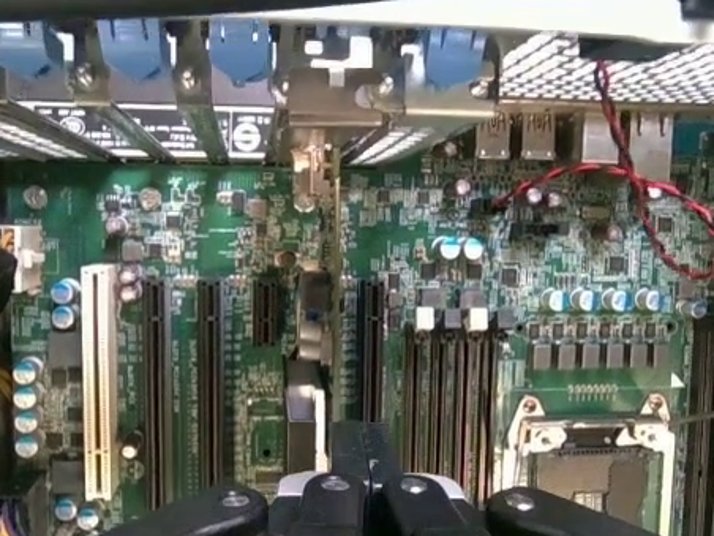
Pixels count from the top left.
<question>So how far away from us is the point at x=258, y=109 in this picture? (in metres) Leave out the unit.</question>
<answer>0.135</answer>
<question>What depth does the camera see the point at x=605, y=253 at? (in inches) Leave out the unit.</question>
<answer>10.3</answer>
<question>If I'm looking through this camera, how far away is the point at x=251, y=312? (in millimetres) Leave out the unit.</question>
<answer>239</answer>
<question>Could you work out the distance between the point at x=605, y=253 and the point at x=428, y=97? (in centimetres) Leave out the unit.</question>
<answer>15.8</answer>
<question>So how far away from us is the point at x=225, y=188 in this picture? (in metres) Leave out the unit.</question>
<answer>0.236</answer>
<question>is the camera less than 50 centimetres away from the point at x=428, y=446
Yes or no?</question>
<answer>Yes.</answer>
